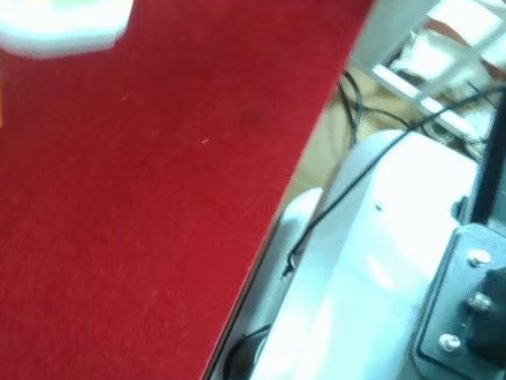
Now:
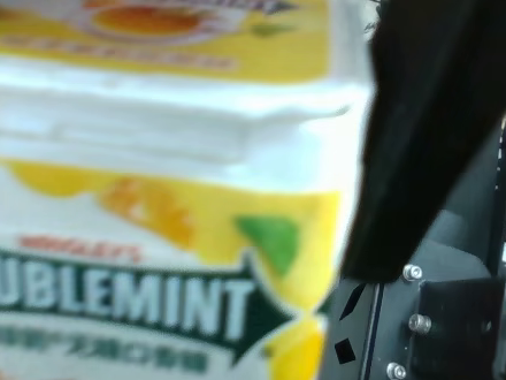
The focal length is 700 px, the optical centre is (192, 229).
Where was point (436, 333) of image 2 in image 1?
[494, 311]
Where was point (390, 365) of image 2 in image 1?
[445, 336]
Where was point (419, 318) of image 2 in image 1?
[478, 295]
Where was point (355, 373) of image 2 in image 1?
[412, 344]
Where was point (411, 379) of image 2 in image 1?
[465, 353]
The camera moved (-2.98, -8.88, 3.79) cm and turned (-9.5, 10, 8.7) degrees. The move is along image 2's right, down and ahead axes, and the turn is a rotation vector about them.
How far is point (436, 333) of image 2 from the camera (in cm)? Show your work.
Same point in image 1: (494, 311)
Lens distortion: small
Without the rotation = (494, 311) rotated by (9.5, -10, -8.7) degrees = (358, 158)
Disparity in y = 158 - 333 = -175 px
Pixels from centre = 158 - 229 = -71 px
Depth = (focal length * move down - pixels from centre * move ahead) / disparity = (700 * (-8.88) - (-71) * 3.79) / (-175) = (-6216 - (-269.09)) / (-175) = -5946.91 / (-175) = 34.0 cm
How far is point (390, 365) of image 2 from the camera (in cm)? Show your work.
Same point in image 1: (445, 336)
Lens distortion: small
Without the rotation = (445, 336) rotated by (9.5, -10, -8.7) degrees = (317, 189)
Disparity in y = 189 - 365 = -176 px
Pixels from centre = 189 - 229 = -40 px
Depth = (focal length * move down - pixels from centre * move ahead) / disparity = (700 * (-8.88) - (-40) * 3.79) / (-176) = (-6216 - (-151.6)) / (-176) = -6064.4 / (-176) = 34.5 cm
